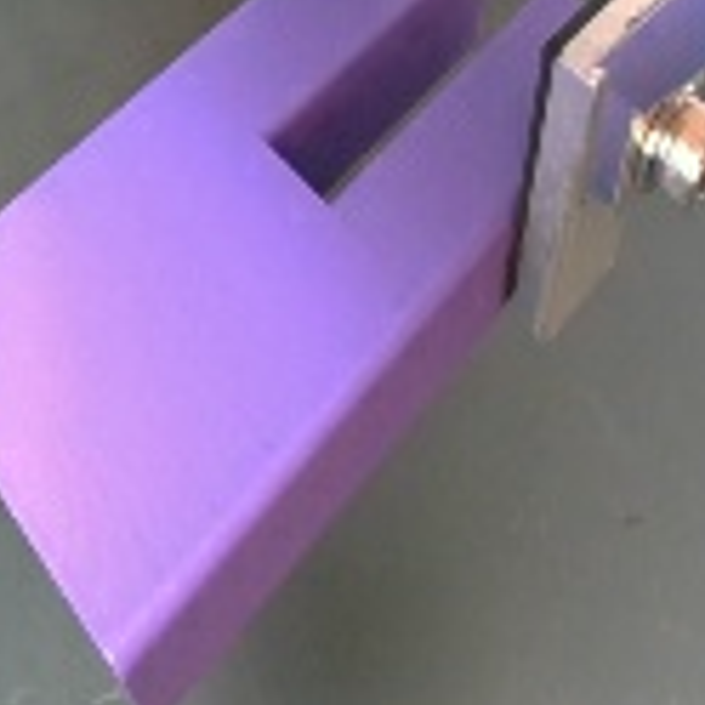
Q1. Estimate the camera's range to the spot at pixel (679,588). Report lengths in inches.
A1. 11.7 inches

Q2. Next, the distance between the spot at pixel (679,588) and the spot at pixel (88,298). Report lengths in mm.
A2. 235 millimetres

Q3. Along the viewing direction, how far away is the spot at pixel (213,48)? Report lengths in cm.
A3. 14.7 centimetres

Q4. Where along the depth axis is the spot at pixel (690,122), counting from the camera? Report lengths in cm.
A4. 11.3 centimetres

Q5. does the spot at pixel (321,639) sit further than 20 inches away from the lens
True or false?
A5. false

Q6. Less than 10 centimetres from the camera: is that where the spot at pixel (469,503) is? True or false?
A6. false

